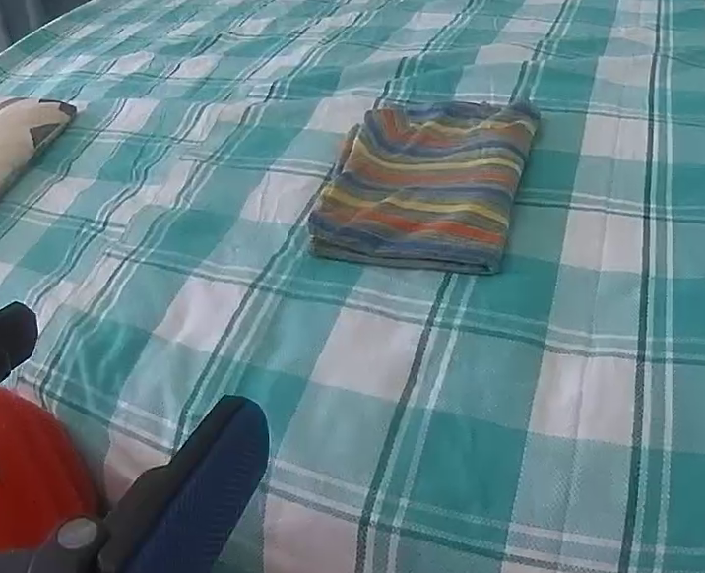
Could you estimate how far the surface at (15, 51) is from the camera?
122.2 cm
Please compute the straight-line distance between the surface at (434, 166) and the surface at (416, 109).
12.6 cm
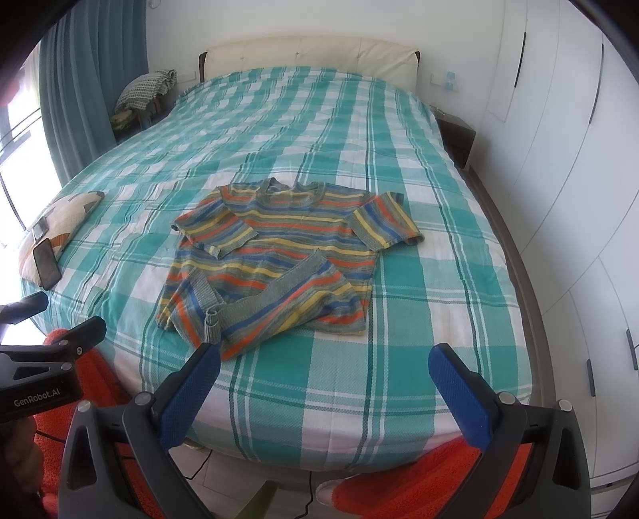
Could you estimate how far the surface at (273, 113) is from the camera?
107.3 cm
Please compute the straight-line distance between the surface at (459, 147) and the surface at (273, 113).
128.0 cm
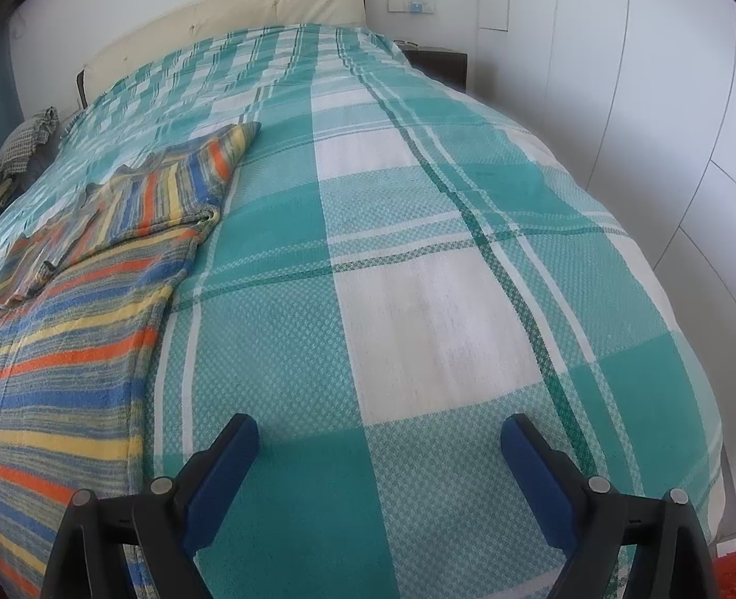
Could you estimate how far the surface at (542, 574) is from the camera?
6.8 cm
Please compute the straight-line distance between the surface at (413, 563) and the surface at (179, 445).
10.1 cm
